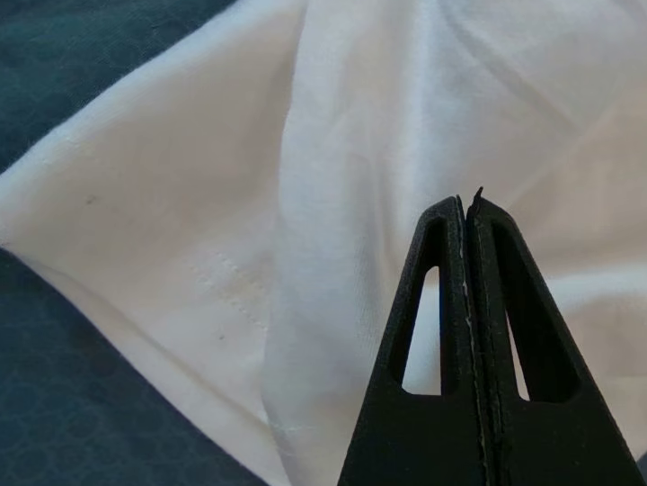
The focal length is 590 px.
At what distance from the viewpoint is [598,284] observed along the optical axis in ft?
0.459

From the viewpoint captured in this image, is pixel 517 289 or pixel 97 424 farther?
pixel 97 424

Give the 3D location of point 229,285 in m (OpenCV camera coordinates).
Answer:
(-0.022, 0.010, 0.150)

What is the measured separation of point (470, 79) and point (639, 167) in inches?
2.31

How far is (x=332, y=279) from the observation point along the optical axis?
130 mm

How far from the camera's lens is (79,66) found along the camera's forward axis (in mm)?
154

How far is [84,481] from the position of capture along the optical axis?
15.8 cm

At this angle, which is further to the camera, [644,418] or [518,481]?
[644,418]

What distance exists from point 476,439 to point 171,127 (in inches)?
3.80

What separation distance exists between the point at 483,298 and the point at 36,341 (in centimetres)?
11.7

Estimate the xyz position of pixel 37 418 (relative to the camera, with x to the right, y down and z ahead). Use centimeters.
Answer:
(-6.9, 4.3, 15.6)

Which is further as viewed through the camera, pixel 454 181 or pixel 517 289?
pixel 454 181

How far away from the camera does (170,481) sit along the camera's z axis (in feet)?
0.529

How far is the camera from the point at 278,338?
0.138 meters

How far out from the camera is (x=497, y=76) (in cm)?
12.5

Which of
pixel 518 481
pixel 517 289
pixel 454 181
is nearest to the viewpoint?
pixel 518 481

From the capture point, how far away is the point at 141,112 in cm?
13.4

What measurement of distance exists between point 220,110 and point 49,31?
5.1 cm

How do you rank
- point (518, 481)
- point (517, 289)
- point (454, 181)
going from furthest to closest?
point (454, 181) > point (517, 289) > point (518, 481)

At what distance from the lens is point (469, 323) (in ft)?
0.295

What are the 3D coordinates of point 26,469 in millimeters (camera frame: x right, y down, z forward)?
(-71, 55, 155)

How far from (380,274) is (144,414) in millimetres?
76

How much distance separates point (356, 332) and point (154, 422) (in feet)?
0.213
